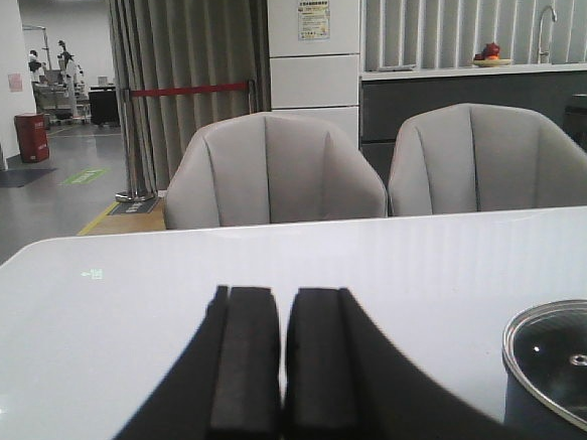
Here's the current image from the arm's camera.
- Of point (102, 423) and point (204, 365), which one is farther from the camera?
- point (102, 423)
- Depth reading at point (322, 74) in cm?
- 310.4 centimetres
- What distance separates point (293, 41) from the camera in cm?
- 303.5 centimetres
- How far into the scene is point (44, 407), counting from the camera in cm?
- 42.8 centimetres
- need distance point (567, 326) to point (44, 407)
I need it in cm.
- 42.9 centimetres
